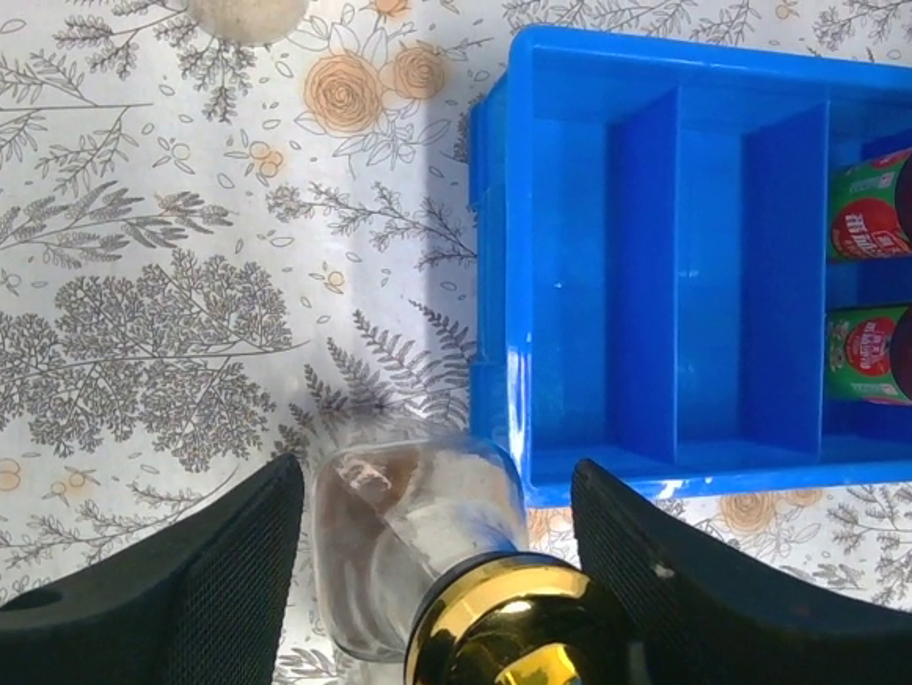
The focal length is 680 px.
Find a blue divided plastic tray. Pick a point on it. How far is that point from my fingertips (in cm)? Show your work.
Where the fingertips would meet: at (439, 469), depth ~ 14.9 cm
Blue divided plastic tray: at (660, 148), depth ~ 32.7 cm
Forward = object depth - fingertip depth = 32.7 - 14.9 = 17.8 cm
Right of the fingertips ~ 10.5 cm
Down from the fingertips ~ -13.3 cm
Total distance = sqrt(forward**2 + right**2 + down**2) = sqrt(17.8**2 + 10.5**2 + (-13.3)**2) = 24.6 cm
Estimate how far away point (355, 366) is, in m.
0.35
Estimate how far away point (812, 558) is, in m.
0.42
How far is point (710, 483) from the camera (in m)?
0.30
